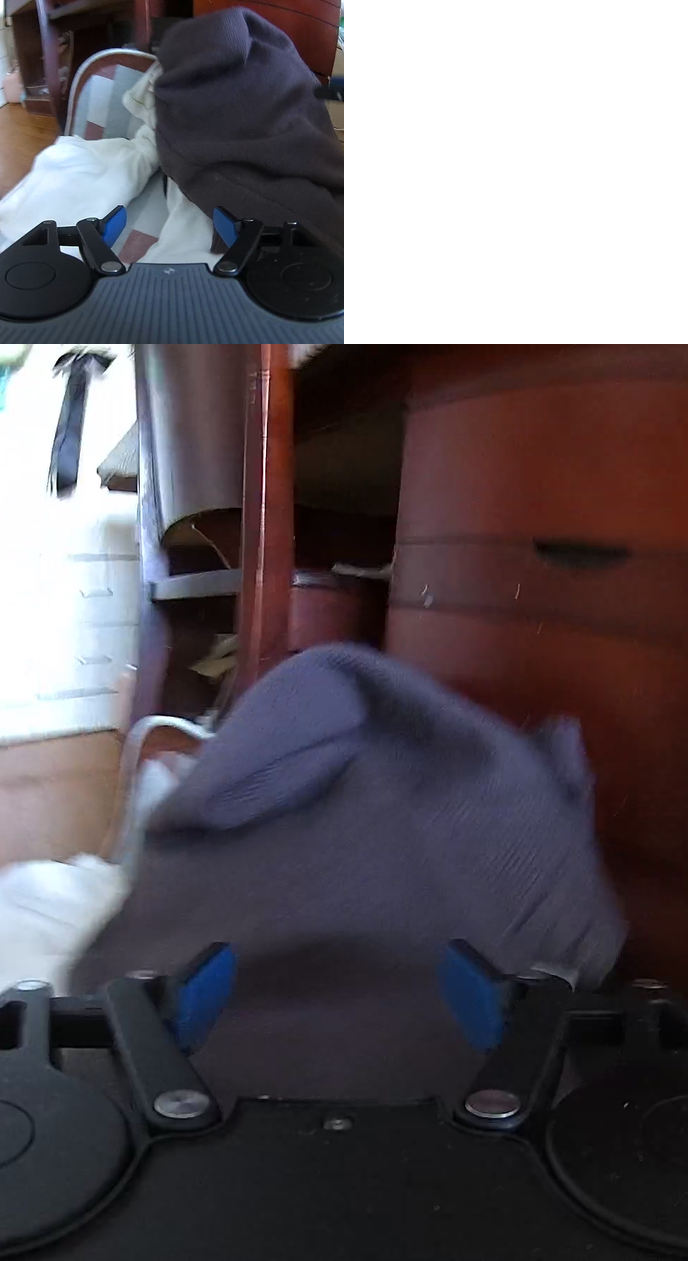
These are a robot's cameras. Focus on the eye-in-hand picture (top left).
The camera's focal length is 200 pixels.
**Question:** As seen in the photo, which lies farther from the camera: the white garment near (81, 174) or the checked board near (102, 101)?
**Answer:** checked board

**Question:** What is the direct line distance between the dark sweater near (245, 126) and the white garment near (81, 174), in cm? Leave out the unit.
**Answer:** 32.0

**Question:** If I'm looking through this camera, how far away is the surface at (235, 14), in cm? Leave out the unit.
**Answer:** 22.8

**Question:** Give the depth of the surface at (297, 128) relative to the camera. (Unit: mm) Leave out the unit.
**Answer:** 216

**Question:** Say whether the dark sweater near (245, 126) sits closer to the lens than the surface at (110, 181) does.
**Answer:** Yes

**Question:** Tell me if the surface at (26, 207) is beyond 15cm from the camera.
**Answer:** Yes

